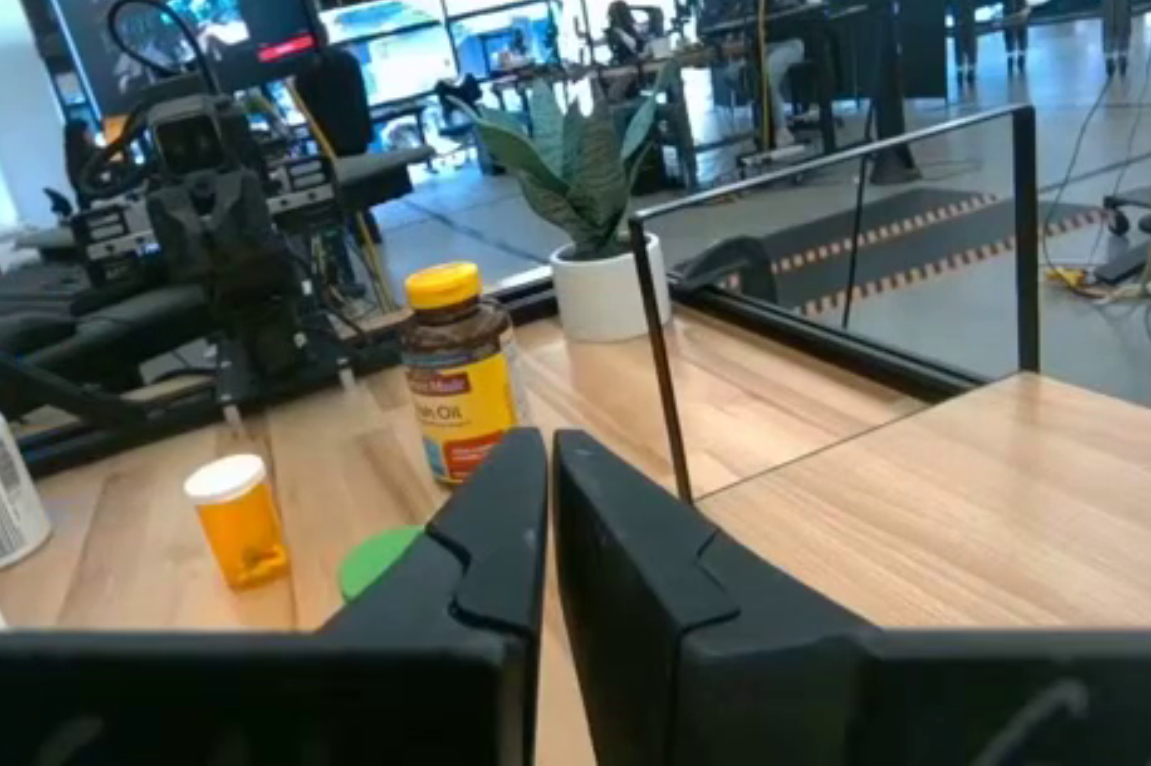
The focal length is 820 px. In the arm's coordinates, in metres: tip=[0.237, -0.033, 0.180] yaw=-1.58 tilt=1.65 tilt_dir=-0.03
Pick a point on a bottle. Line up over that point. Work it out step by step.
Bottle: at (458, 335)
Spot straight below the gripper: below the image
Error right in the image: about -0.043 m
Error up in the image: about 0.363 m
Image right, in the arm's axes = (cos(yaw), sin(yaw)) = (cos(-1.58), sin(-1.58)) = (-0.009, -1.000)
Image up, in the arm's axes = (-sin(yaw), cos(yaw)) = (1.000, -0.009)
Move = error right * image right + error up * image up = -0.043 * (-0.009, -1.000) + 0.363 * (1.000, -0.009) = (0.363, 0.040) m
Goal = tip + move = (0.237, -0.033) + (0.363, 0.040) = (0.600, 0.007) m
Length of the move = sqrt(0.363^2 + 0.040^2) = 0.365 m
Already lined up (within 0.02 m)? 0.365 >= 0.02, so no
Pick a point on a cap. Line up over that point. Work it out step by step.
Cap: at (446, 285)
Spot straight below the gripper: below the image
Error right in the image: about -0.044 m
Error up in the image: about 0.372 m
Image right, in the arm's axes = (cos(yaw), sin(yaw)) = (cos(-1.58), sin(-1.58)) = (-0.009, -1.000)
Image up, in the arm's axes = (-sin(yaw), cos(yaw)) = (1.000, -0.009)
Move = error right * image right + error up * image up = -0.044 * (-0.009, -1.000) + 0.372 * (1.000, -0.009) = (0.372, 0.041) m
Goal = tip + move = (0.237, -0.033) + (0.372, 0.041) = (0.609, 0.008) m
Length of the move = sqrt(0.372^2 + 0.041^2) = 0.374 m
Already lined up (within 0.02 m)? 0.374 >= 0.02, so no
